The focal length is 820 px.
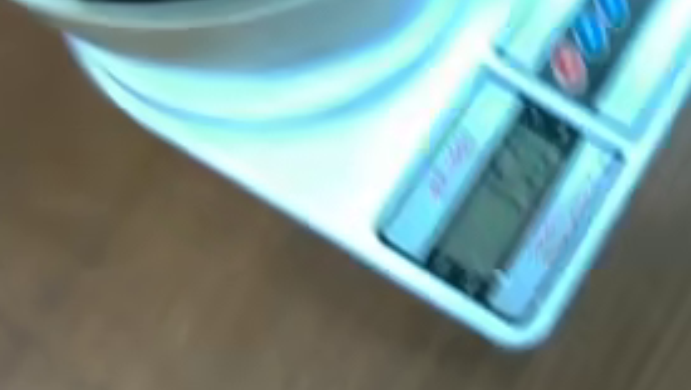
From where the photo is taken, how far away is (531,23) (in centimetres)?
27.1

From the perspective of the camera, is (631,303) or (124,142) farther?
(124,142)

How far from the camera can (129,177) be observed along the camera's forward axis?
0.295 m

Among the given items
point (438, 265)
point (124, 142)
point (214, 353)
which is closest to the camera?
point (438, 265)

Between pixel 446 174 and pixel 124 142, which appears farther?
pixel 124 142

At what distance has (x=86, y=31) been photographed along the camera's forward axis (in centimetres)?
20.3

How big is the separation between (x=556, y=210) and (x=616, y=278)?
3.3 centimetres

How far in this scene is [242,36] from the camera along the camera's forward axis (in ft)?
0.659

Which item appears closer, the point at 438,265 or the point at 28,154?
the point at 438,265

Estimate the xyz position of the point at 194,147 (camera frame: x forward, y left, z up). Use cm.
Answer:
(27.4, 4.8, 1.5)

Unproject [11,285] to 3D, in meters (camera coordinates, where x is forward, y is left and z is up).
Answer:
(0.288, 0.112, -0.031)

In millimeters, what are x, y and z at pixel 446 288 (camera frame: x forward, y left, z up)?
(248, -31, -29)

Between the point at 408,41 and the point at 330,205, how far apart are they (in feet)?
0.186

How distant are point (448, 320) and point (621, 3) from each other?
0.399 ft

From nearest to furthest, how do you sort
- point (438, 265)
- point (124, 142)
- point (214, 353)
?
point (438, 265), point (214, 353), point (124, 142)

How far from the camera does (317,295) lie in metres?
0.273

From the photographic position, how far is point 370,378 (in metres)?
0.262

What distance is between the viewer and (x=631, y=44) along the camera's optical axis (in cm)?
26.8

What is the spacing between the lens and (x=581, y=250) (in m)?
0.250

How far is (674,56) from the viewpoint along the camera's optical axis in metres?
0.266

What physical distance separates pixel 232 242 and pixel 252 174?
0.098 ft

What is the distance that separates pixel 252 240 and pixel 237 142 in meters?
0.035

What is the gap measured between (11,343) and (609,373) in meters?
0.198
